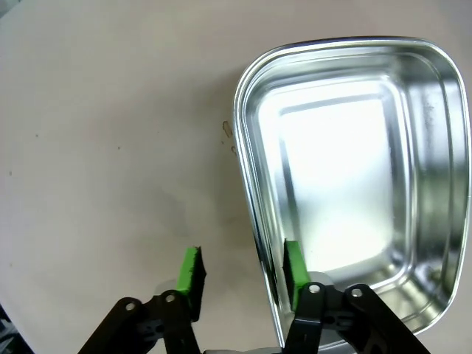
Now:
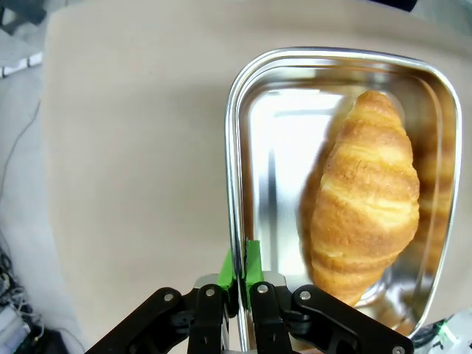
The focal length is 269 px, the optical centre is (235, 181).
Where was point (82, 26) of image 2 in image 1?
out of view
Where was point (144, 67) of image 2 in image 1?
[28, 129]
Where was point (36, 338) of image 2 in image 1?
out of view
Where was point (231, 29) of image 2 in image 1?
[134, 13]
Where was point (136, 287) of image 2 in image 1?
out of view
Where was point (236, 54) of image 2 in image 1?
[152, 52]
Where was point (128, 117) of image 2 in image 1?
[35, 211]
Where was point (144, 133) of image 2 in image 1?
[61, 231]
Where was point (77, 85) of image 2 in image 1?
out of view
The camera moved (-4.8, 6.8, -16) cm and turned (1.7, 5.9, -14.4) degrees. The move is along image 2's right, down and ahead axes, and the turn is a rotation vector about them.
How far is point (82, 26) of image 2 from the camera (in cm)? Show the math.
In image 1: out of view, so can't triangulate
Depth by eye ≈ 29.2 cm
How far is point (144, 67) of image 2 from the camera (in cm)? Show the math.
In image 1: (28, 129)
Lens distortion: too large to triangulate
Depth by eye ≈ 30.9 cm
